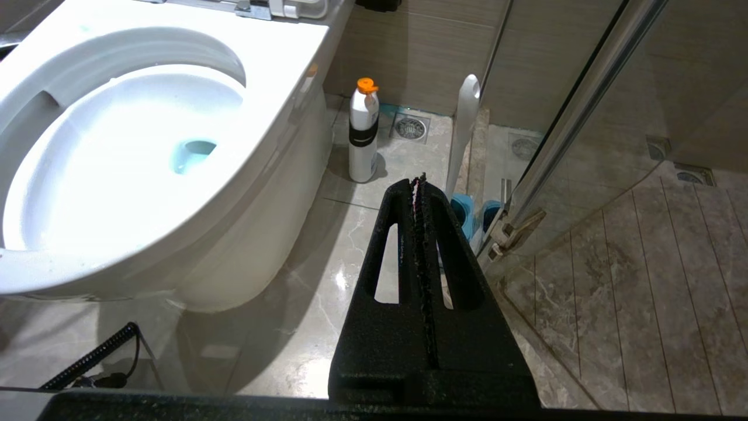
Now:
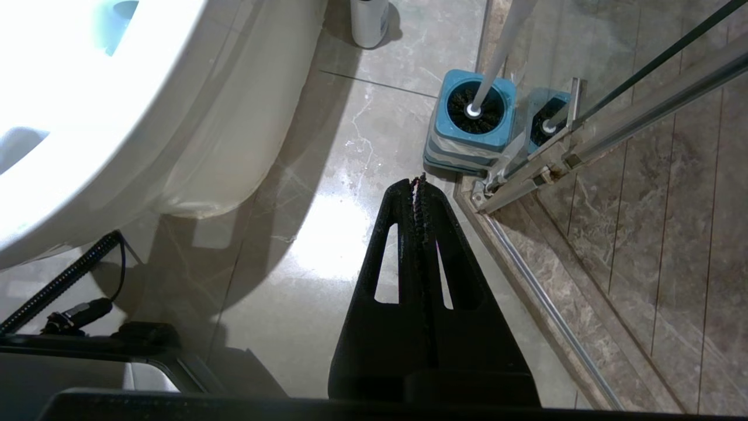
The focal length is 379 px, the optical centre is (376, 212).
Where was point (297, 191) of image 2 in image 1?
[300, 290]
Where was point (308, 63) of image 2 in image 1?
[315, 192]
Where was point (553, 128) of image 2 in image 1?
[494, 214]
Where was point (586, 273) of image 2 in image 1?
[557, 360]
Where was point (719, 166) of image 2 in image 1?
[649, 268]
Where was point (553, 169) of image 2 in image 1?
[500, 244]
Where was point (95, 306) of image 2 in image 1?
[114, 377]
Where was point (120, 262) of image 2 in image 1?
[134, 354]
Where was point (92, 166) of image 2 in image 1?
[190, 212]
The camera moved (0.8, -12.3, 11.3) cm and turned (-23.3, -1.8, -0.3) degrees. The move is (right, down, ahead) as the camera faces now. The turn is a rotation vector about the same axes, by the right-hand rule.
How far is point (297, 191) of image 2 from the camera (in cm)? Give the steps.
Match in image 1: (300, 290)
Lens distortion: small
Corrected for the turn = (300, 290) rotated by (23.3, 1.8, 0.3) degrees = (312, 133)
Disparity in y = 133 - 191 = -58 px
Pixels from centre = 133 - 212 = -79 px
Depth = (focal length × move down - pixels from centre × move ahead) / disparity = (379 × (-12.3) - (-79) × 11.3) / (-58) = (-4661.7 - (-892.7)) / (-58) = -3769 / (-58) = 65.0 cm
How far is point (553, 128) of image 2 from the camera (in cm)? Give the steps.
Match in image 1: (494, 214)
Lens distortion: small
Corrected for the turn = (494, 214) rotated by (23.3, 1.8, 0.3) degrees = (519, 51)
Disparity in y = 51 - 128 = -77 px
Pixels from centre = 51 - 212 = -161 px
Depth = (focal length × move down - pixels from centre × move ahead) / disparity = (379 × (-12.3) - (-161) × 11.3) / (-77) = (-4661.7 - (-1819.3)) / (-77) = -2842.4 / (-77) = 36.9 cm
